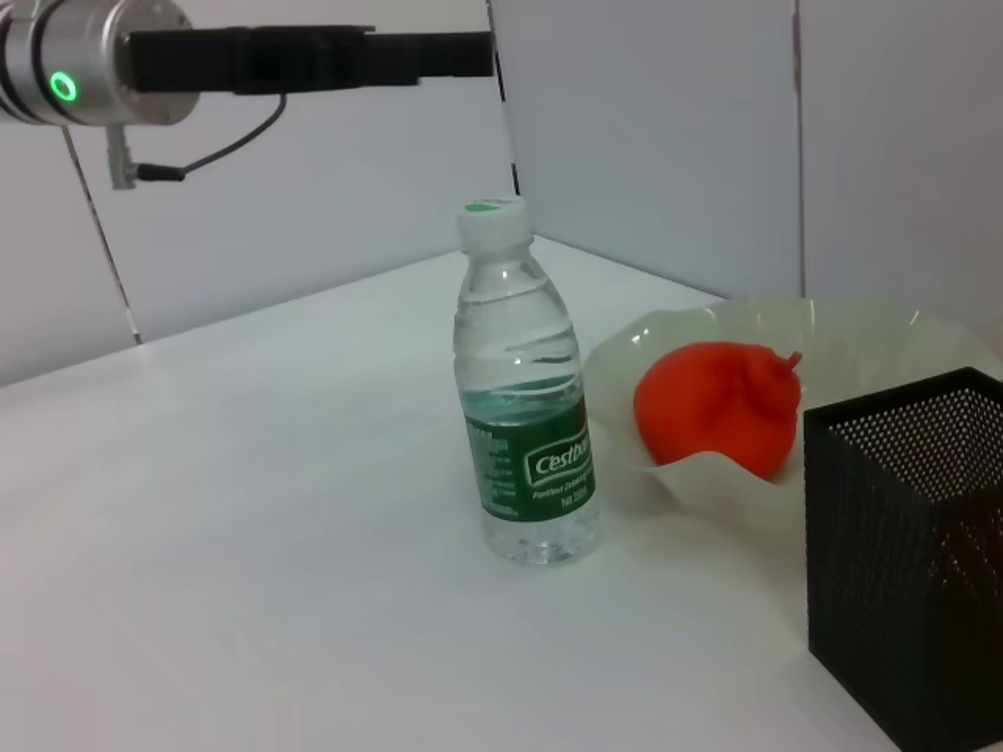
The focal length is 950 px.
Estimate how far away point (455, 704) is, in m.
0.401
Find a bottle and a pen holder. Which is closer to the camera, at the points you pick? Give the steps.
Bottle: pixel (513, 340), depth ≈ 42.9 cm
Pen holder: pixel (875, 533), depth ≈ 32.4 cm
Comparison: 32.4 < 42.9
Closer: pen holder
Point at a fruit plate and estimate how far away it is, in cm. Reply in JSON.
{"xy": [862, 348], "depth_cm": 56.9}
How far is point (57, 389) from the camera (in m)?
0.799
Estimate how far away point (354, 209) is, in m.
0.941
